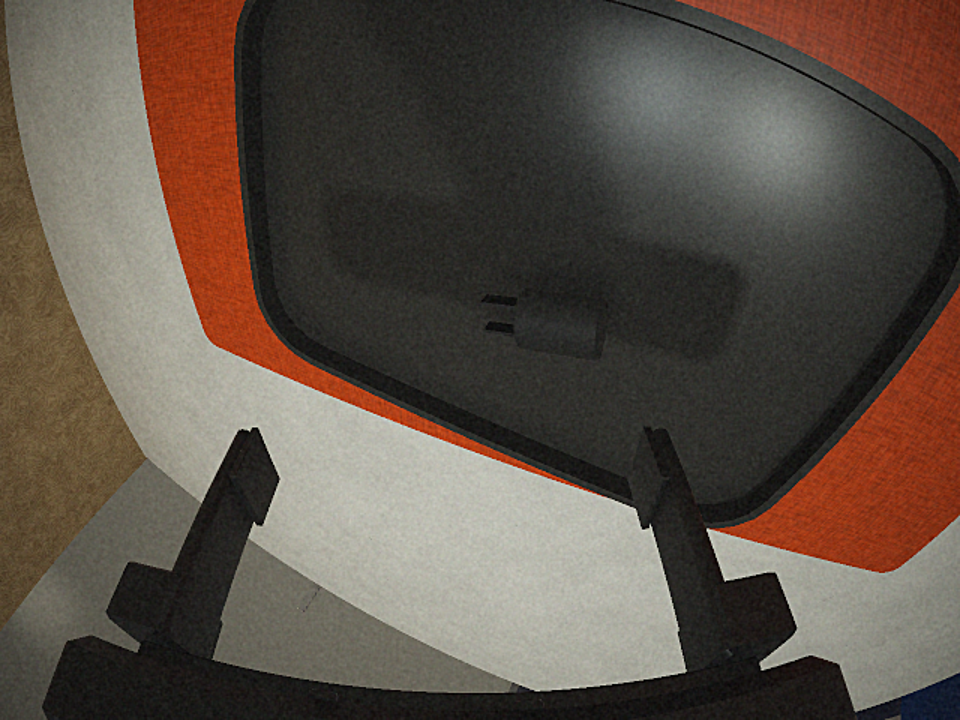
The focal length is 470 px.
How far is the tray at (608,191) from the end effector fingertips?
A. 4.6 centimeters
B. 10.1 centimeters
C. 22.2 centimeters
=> B
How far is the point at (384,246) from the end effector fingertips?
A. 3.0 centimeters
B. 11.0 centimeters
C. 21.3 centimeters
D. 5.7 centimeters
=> B
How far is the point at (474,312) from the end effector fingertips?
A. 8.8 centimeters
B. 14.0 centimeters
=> A
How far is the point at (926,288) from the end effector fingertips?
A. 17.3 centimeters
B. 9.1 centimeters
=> A
